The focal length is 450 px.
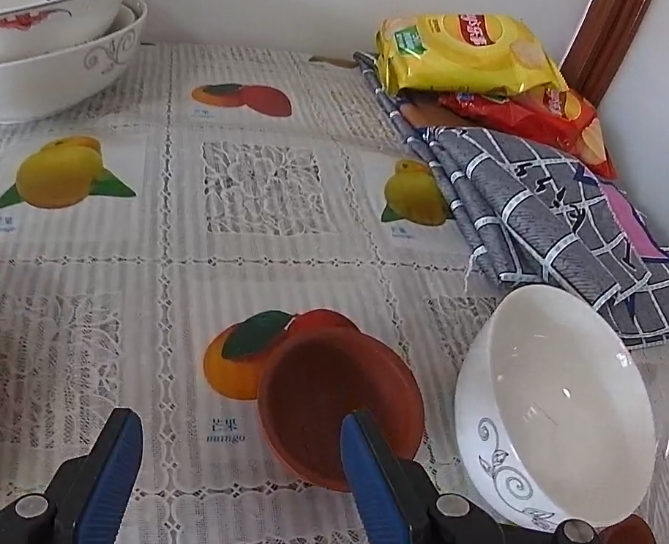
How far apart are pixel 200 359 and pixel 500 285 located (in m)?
0.192

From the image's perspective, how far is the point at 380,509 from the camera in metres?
0.083

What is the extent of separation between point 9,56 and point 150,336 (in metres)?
0.212

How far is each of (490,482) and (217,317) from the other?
14.9 centimetres

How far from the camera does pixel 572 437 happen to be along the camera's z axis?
0.224 meters

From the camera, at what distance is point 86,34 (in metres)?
0.247

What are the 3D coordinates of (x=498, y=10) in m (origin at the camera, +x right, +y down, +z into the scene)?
(0.230, -0.337, 0.490)

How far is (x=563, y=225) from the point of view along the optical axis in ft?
0.869

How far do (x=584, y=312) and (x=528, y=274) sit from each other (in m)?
0.066

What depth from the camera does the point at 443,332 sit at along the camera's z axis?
258mm

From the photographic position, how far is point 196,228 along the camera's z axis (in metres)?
0.248

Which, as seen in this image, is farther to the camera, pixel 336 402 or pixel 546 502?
pixel 336 402

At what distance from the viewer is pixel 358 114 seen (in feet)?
1.288

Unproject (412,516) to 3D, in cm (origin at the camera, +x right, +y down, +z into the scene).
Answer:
(1.6, 4.4, 7.4)

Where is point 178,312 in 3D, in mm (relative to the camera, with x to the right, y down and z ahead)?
(-76, 19, 210)

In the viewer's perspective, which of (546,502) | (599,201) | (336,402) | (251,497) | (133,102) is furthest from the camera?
(599,201)

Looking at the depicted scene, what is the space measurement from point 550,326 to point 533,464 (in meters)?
0.075

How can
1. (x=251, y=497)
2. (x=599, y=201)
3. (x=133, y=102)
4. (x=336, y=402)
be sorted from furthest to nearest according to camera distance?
(x=599, y=201)
(x=133, y=102)
(x=336, y=402)
(x=251, y=497)

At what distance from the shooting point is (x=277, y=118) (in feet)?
1.142

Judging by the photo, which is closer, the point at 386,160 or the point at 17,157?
the point at 17,157

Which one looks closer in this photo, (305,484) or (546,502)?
(546,502)

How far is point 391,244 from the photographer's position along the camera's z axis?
289 mm

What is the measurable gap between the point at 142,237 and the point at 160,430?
0.364ft
